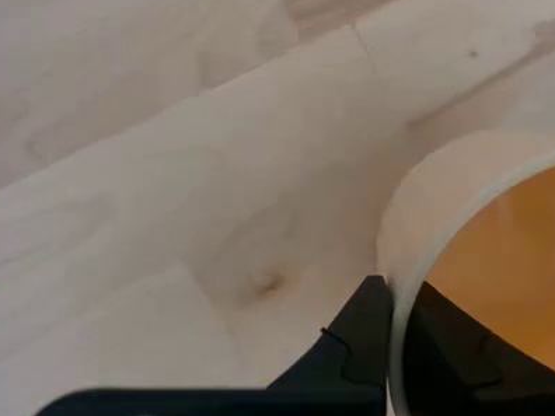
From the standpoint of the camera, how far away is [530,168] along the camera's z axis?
0.251ft

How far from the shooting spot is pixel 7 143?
15.6 cm

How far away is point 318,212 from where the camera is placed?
171 mm

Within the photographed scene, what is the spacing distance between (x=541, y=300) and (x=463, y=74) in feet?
0.316

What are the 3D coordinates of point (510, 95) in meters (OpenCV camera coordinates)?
(0.101, -0.049, 0.184)

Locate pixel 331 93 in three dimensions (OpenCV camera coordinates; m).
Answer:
(0.021, -0.044, 0.172)

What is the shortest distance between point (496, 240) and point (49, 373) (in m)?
0.155

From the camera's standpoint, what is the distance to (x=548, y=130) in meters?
0.187

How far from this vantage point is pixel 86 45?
16.0 centimetres

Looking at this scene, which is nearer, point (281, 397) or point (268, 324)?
point (281, 397)

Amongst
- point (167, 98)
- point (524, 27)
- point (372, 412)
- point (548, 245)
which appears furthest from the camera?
point (524, 27)

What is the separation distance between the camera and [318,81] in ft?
0.562

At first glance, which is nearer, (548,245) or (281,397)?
(281,397)

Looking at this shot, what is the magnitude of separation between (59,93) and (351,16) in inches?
4.16

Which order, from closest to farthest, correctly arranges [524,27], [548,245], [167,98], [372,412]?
[372,412] → [548,245] → [167,98] → [524,27]

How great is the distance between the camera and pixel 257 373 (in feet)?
0.549

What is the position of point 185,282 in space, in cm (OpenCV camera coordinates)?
(-3.1, 2.6, 16.4)

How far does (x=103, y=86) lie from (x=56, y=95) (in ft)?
0.046

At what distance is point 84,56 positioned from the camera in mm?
160

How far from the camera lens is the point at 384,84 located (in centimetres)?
17.5

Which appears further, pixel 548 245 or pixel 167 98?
pixel 167 98

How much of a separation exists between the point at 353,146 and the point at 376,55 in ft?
0.122

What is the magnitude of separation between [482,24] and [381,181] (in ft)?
0.268
